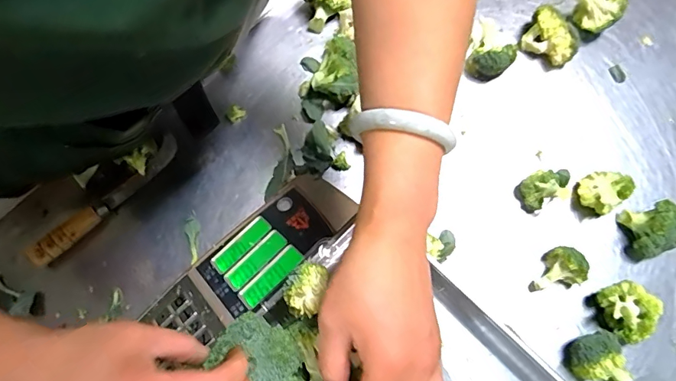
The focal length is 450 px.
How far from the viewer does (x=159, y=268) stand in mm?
497

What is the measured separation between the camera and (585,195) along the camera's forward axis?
1.693ft

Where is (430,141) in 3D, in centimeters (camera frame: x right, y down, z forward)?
(5.7, -3.0, 28.7)

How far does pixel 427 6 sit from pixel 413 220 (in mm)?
128

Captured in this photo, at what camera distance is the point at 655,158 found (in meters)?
0.56

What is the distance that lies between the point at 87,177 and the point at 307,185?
26.2 cm

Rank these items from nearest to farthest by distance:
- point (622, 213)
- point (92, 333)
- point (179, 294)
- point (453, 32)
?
point (92, 333)
point (453, 32)
point (179, 294)
point (622, 213)

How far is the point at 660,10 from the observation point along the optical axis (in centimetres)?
60.4

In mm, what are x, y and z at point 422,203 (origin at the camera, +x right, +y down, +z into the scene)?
(53, 9, 293)

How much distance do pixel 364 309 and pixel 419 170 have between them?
3.67 inches

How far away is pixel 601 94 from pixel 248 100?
0.44m

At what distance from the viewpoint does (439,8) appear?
0.28 metres

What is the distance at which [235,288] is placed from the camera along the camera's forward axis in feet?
1.47

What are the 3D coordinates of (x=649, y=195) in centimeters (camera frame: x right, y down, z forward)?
(35.5, 0.7, 53.8)

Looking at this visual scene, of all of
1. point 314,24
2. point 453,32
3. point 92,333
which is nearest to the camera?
point 92,333

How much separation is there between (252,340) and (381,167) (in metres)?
0.15

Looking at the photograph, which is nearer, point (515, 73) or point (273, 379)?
point (273, 379)

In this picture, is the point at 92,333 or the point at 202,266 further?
the point at 202,266

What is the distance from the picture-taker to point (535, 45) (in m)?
0.57

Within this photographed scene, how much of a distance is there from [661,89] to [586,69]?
88 millimetres

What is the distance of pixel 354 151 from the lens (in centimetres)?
54.7

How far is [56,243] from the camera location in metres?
0.47

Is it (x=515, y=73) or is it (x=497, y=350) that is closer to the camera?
(x=497, y=350)
